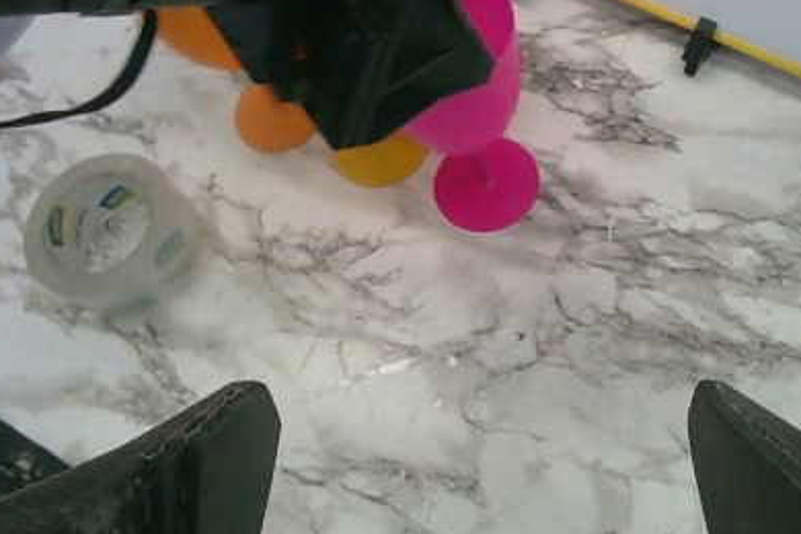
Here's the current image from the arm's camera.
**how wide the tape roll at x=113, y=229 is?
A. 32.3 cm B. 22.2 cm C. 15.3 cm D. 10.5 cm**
D

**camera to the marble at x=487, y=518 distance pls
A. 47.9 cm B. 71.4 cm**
A

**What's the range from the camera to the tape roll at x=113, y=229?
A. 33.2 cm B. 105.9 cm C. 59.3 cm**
C

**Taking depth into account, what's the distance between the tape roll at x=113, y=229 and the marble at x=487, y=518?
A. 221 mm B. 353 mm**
B

